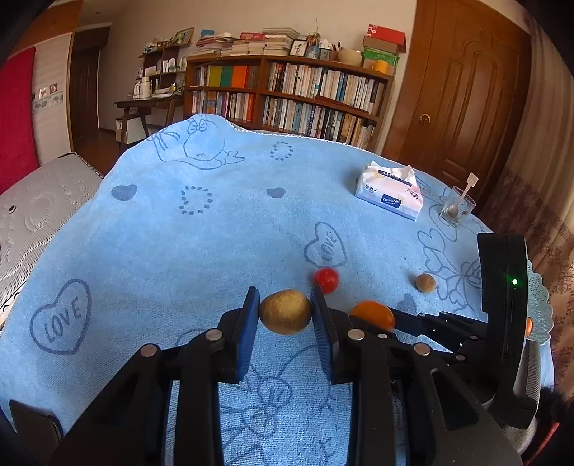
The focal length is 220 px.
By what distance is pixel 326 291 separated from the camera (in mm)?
215

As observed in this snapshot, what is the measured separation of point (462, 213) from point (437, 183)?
0.20 meters

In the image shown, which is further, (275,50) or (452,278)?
(275,50)

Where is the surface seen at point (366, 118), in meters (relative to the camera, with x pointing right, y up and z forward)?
(0.467, 0.679, 1.079)

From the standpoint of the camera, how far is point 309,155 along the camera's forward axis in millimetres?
464

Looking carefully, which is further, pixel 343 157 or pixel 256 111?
pixel 256 111

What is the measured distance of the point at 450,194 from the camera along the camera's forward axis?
15.29 inches

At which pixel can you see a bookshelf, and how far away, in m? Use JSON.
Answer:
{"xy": [290, 99], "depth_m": 1.236}

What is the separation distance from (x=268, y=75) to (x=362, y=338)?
1.60 m

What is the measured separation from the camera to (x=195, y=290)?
0.20 metres

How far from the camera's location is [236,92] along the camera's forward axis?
1368mm

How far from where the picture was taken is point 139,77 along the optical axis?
1.68 metres

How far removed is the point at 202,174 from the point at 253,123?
1292 millimetres

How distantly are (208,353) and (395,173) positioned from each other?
0.43m

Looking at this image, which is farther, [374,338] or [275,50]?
[275,50]

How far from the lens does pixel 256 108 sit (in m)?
1.34

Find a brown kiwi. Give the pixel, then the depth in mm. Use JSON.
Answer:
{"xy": [285, 312], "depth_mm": 108}

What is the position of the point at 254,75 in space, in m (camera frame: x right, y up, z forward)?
(-0.215, 1.149, 1.254)

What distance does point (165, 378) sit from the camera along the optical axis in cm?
5.9
